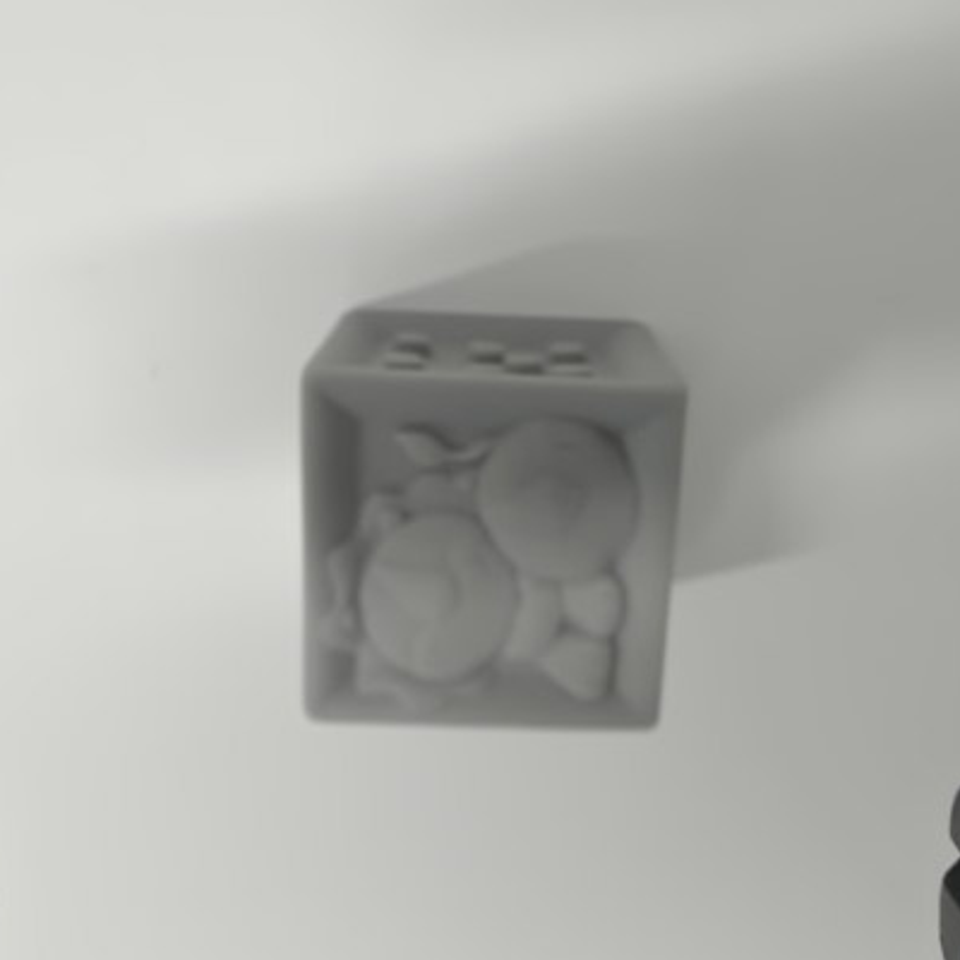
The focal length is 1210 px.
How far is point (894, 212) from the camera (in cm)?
21.3
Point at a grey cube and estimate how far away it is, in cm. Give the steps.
Location: (490, 459)
Endpoints: (306, 512), (675, 524)
Span in pixels = sqrt((675 - 306)**2 + (524 - 512)**2) = 369 px
Real span ~ 5.3 cm
Depth = focal length * real span / span in pixels = 1210 * 5.3 / 369 = 17.4 cm
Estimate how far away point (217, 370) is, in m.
0.221
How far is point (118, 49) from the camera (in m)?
0.206
